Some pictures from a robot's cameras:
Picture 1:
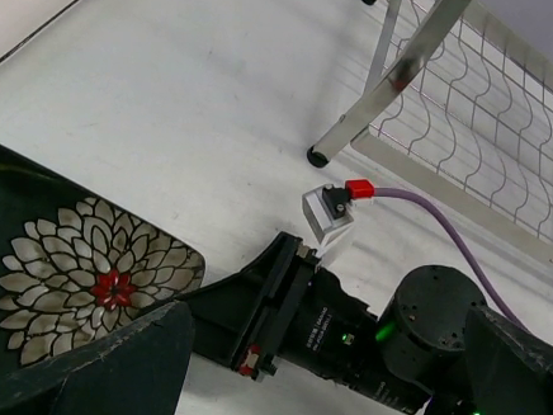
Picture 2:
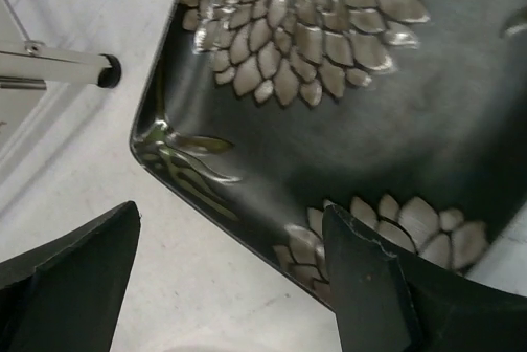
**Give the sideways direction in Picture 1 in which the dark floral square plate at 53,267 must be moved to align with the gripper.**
right

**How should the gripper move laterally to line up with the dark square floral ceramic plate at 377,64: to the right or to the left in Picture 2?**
right

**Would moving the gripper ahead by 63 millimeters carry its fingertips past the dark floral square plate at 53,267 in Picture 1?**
no

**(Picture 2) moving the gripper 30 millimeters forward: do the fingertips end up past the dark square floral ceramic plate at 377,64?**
no

